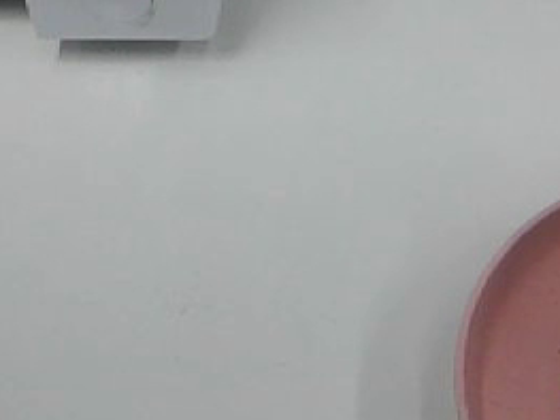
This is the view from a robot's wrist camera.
- The spot at (526,376) is how far from the camera (millimetres)? Just the number.
= 395
- Work out whether the pink plate at (537,393) or the spot at (124,43) is the more distant one.
= spot at (124,43)
- depth of the spot at (463,122)
Give it in millimetres. Just the number.
= 493
